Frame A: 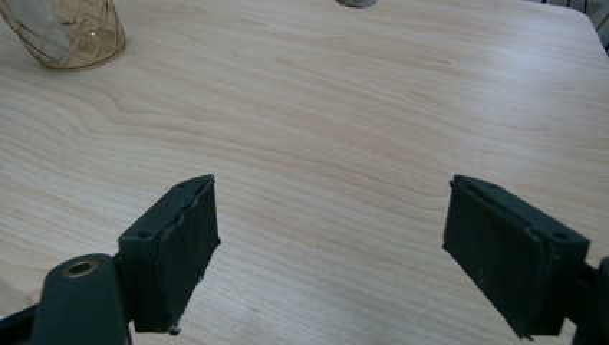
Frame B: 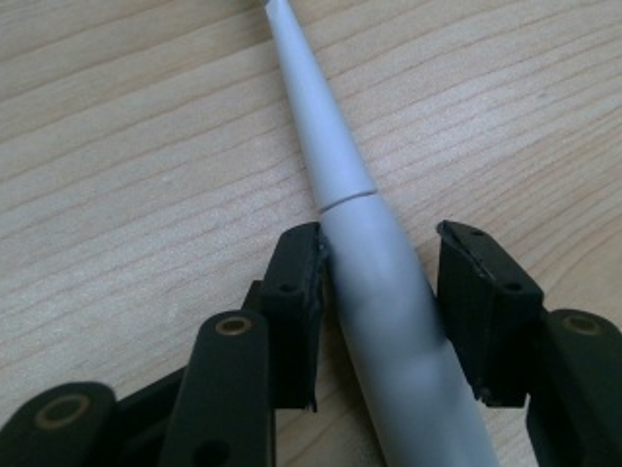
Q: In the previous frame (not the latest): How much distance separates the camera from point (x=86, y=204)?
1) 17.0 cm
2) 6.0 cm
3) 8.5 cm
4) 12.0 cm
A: 1)
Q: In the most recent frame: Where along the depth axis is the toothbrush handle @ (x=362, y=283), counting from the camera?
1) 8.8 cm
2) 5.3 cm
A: 1)
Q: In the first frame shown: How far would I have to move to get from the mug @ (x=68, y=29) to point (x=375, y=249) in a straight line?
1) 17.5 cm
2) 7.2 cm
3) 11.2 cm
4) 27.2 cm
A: 4)
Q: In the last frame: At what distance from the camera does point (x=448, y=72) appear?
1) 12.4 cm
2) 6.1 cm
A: 1)
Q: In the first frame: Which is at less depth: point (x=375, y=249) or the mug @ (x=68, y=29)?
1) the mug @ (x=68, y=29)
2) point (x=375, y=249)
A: 2)
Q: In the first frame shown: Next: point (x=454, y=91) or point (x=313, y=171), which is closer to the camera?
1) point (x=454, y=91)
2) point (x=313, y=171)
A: 2)
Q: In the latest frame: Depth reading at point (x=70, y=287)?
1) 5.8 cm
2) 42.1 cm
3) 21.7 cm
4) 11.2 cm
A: 4)
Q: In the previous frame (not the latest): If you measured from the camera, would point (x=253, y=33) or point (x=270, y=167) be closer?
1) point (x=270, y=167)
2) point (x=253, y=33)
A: 1)
